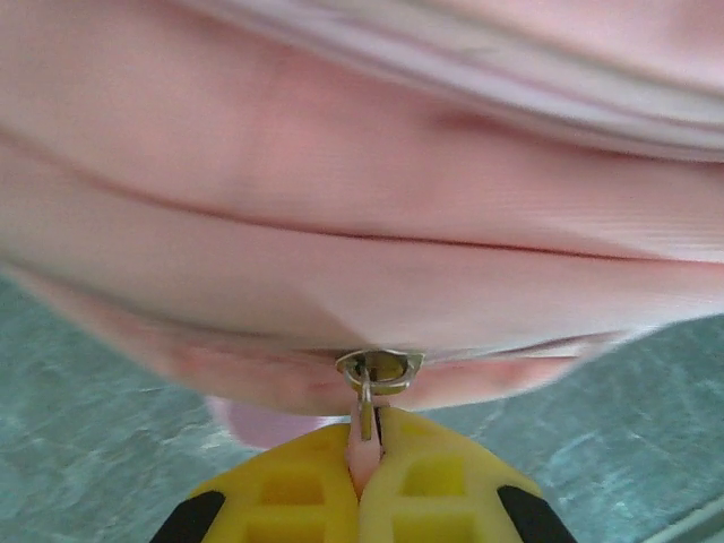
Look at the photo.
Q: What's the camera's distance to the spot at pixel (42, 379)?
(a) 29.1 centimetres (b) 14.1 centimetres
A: b
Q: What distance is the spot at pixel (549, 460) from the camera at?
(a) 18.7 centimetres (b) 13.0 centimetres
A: a
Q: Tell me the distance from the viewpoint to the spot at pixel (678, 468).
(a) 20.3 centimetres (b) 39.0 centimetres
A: a
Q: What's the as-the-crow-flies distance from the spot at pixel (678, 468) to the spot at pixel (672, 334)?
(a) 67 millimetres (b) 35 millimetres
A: a
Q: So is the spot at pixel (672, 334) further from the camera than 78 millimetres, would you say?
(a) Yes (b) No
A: a
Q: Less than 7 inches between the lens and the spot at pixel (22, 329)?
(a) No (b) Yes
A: b
